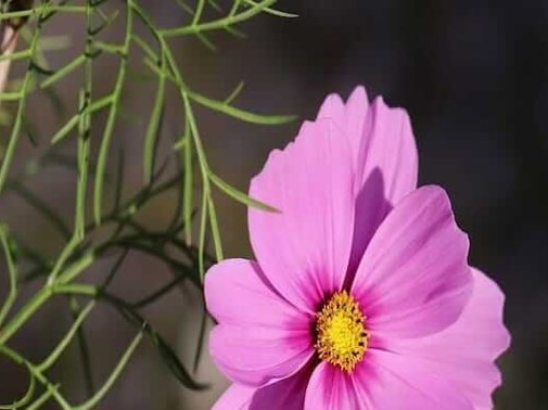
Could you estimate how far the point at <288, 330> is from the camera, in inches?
11.4
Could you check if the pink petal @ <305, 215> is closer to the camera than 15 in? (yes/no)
Yes
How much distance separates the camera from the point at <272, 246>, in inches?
10.9
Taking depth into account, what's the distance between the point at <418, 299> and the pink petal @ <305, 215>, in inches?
0.9
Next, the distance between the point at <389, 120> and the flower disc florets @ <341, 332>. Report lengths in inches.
1.4
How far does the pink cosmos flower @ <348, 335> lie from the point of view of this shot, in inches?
11.4
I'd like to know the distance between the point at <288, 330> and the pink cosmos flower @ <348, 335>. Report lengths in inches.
0.4
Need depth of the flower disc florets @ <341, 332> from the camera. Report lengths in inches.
11.4
